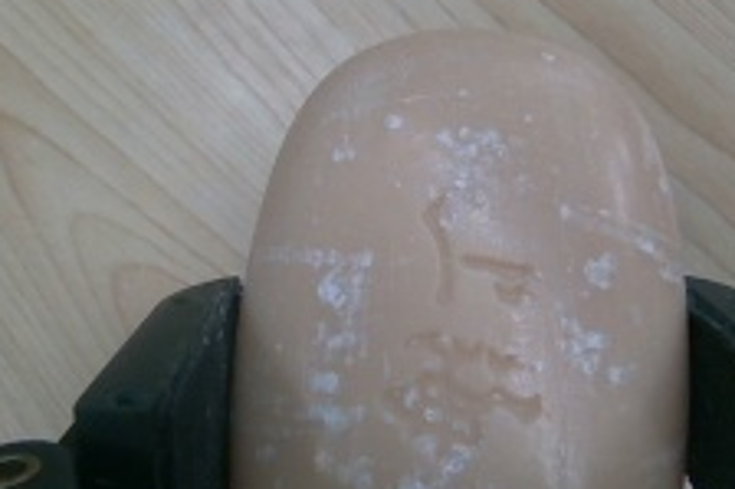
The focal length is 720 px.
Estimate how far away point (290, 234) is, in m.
0.077
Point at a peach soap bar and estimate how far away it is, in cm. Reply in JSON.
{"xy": [461, 375], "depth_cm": 6.8}
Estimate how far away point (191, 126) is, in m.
0.155
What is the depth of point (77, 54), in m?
0.160
